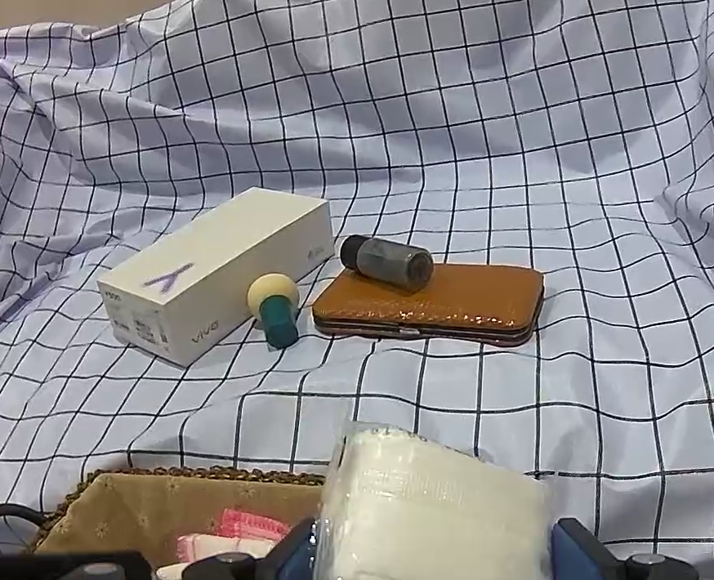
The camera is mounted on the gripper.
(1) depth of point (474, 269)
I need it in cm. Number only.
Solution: 42.8
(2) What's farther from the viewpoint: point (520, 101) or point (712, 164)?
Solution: point (520, 101)
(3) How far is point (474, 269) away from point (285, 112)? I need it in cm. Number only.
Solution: 32.5
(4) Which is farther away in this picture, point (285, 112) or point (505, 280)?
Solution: point (285, 112)
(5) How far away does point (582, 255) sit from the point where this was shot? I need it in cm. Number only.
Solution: 47.2
